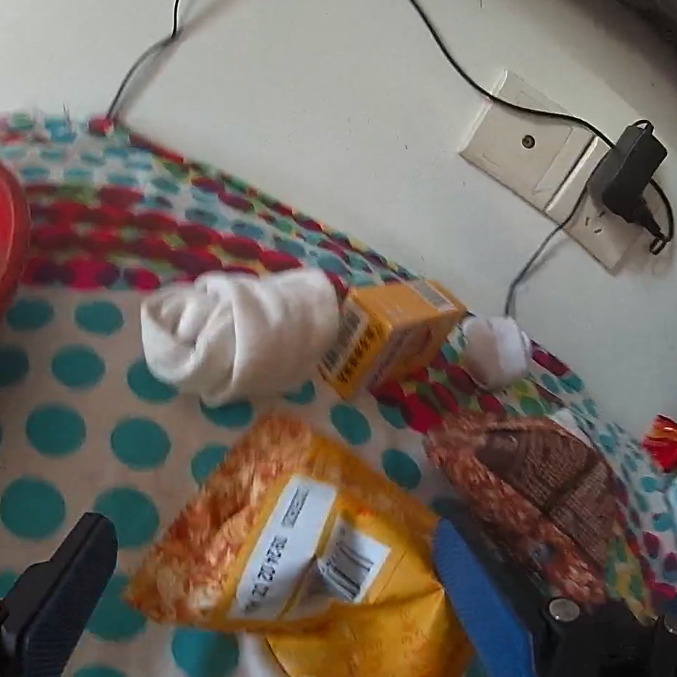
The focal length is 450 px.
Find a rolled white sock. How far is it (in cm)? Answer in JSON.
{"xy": [237, 333], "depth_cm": 16.3}
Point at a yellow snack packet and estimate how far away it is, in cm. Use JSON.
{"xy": [317, 578], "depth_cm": 11.1}
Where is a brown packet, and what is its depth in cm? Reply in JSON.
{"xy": [533, 478], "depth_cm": 16.7}
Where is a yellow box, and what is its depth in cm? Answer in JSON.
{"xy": [390, 333], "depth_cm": 19.7}
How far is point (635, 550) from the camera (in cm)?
24.9
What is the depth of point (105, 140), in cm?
33.0
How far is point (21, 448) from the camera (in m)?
0.15
